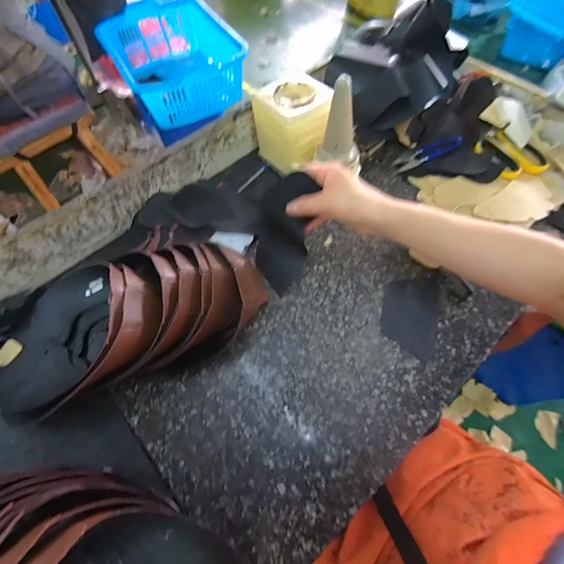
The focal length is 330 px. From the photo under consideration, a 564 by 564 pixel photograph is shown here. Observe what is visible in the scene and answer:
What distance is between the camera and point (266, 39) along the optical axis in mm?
2296

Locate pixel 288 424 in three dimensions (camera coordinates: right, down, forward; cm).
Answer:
(0.8, 17.2, 39.3)

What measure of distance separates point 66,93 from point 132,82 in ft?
0.764

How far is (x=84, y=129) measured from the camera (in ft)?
3.831

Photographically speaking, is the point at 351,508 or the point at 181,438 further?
the point at 181,438

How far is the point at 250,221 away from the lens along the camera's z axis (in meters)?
0.526

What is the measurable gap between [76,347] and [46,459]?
0.130m

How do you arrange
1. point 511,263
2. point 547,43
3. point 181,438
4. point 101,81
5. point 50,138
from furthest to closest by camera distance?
1. point 547,43
2. point 101,81
3. point 50,138
4. point 181,438
5. point 511,263

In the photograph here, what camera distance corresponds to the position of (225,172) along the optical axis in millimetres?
615

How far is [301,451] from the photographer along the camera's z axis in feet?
1.247

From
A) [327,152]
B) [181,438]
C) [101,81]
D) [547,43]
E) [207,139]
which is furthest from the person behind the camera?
[547,43]

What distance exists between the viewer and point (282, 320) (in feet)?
1.497

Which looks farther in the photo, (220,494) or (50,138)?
(50,138)

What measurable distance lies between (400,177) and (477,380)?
0.916 metres

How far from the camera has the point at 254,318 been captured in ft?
1.506

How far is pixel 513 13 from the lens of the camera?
1960 mm

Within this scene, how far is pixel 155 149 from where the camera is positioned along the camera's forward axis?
5.641 feet

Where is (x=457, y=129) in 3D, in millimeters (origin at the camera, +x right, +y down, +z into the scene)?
(308, -266, 572)

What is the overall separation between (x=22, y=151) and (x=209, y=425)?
121.6 centimetres

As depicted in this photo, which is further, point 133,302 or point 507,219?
point 507,219

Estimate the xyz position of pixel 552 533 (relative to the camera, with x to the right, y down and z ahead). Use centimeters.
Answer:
(19.5, 18.1, 23.5)

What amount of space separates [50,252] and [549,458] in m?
1.489

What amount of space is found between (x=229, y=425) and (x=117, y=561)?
15.5 centimetres
